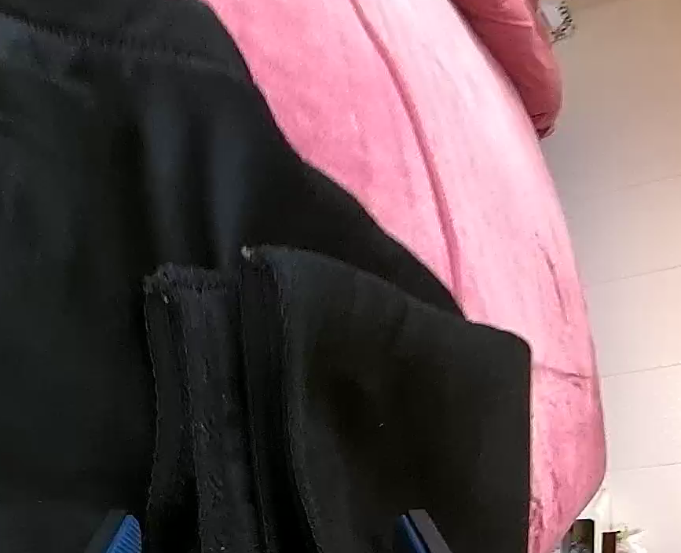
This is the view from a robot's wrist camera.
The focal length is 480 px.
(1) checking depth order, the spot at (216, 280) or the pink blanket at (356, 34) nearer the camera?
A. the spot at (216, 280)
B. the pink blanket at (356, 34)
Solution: A
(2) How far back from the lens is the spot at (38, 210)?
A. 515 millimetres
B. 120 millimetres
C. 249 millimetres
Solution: B
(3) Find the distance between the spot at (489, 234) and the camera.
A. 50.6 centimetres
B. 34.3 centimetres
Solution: A
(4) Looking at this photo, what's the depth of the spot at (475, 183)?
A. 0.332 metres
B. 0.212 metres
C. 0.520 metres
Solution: C
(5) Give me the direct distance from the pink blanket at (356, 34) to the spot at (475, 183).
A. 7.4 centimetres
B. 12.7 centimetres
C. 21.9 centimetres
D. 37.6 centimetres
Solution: C
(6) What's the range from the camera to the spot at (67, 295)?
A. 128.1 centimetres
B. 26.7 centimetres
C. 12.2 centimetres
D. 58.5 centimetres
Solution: C
